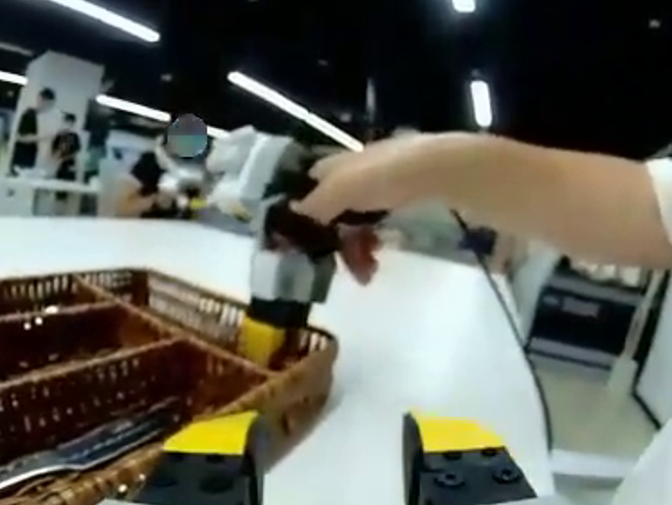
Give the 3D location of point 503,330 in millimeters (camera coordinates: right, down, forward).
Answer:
(323, 149, 671)

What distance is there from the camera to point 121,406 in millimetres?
192

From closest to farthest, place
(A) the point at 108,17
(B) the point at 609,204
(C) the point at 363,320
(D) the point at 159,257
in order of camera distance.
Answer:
(B) the point at 609,204 → (C) the point at 363,320 → (D) the point at 159,257 → (A) the point at 108,17

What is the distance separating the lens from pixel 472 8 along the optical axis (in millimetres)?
2241

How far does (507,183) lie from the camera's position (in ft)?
0.822

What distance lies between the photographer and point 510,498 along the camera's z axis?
6.2 centimetres

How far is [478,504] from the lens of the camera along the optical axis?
63 millimetres

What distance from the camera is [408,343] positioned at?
1.621ft

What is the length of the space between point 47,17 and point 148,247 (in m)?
4.172

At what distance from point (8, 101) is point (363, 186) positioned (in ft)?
14.479

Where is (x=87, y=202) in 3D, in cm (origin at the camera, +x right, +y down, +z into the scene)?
(-220.0, -44.6, 284.3)

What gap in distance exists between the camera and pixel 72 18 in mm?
2781

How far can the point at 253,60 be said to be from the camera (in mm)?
3905

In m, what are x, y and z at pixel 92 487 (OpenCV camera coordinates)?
(-0.078, 0.077, 0.088)

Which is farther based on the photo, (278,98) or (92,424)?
(278,98)

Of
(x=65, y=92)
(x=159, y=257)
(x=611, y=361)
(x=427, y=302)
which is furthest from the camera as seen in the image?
(x=65, y=92)

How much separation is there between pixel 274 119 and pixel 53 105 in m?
2.584

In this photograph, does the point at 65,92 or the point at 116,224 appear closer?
the point at 116,224

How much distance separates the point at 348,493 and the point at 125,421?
13.8 cm

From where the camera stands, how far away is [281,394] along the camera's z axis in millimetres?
209

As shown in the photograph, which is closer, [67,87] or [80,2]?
[80,2]

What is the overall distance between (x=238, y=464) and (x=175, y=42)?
4.554 metres

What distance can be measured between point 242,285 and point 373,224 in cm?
38.1
